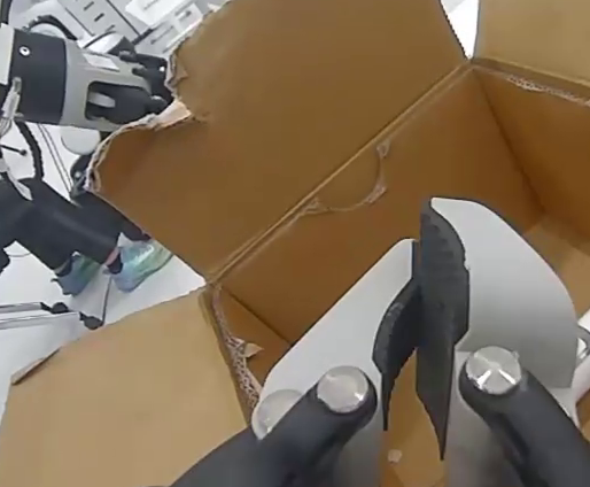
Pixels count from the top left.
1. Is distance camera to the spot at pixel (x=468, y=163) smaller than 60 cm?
yes
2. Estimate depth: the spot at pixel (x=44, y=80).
37.4 cm
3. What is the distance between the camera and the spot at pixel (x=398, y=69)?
34.0 cm
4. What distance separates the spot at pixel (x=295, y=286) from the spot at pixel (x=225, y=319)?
6.8 cm
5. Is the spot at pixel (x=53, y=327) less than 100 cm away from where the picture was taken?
no
